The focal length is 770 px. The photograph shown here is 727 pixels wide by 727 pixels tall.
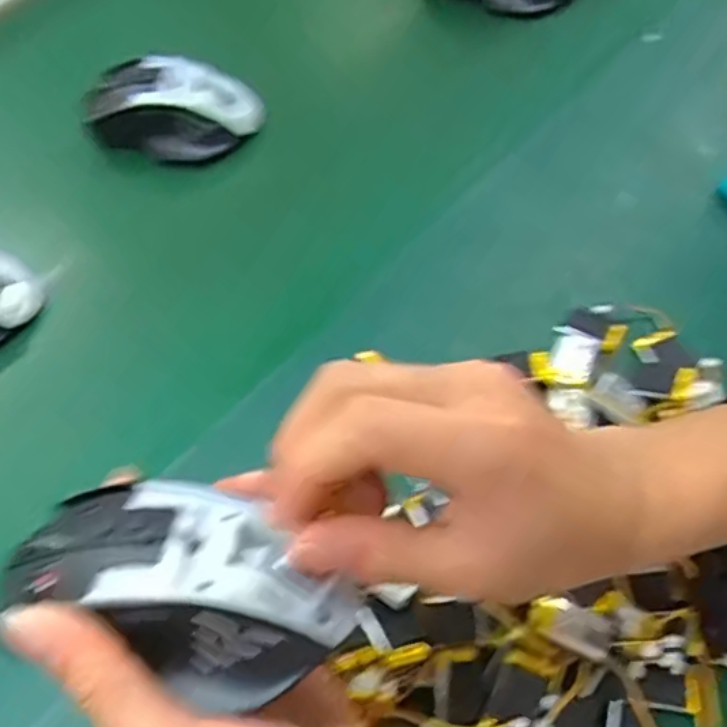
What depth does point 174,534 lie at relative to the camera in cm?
23.3

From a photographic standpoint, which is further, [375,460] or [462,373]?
[462,373]

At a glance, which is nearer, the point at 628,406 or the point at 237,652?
the point at 237,652

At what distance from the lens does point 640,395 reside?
1.334 feet

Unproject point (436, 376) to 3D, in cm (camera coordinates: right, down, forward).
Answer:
(2.2, 0.4, 23.7)

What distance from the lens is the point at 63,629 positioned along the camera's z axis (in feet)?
0.689

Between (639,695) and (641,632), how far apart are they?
0.026 meters

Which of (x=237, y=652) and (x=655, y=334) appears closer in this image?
(x=237, y=652)

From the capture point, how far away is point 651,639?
0.324m

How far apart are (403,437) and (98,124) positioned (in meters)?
0.408

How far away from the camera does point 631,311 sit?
0.443 metres

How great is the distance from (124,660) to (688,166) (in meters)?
0.455

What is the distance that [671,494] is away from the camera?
0.877ft

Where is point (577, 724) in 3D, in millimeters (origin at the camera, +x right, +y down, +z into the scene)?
(89, 150, 313)

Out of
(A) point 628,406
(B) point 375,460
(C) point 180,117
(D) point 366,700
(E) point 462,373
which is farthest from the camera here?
(C) point 180,117

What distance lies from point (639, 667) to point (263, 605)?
0.624ft

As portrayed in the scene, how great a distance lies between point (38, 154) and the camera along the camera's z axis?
2.224 feet

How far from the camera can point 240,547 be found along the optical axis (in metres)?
0.240

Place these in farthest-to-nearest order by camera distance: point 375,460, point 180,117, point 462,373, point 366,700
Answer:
1. point 180,117
2. point 366,700
3. point 462,373
4. point 375,460

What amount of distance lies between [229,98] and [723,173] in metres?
0.325

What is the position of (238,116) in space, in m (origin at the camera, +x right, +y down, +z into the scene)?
(-0.084, -0.165, 0.528)

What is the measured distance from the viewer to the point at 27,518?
412mm

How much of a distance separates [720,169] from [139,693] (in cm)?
46.8
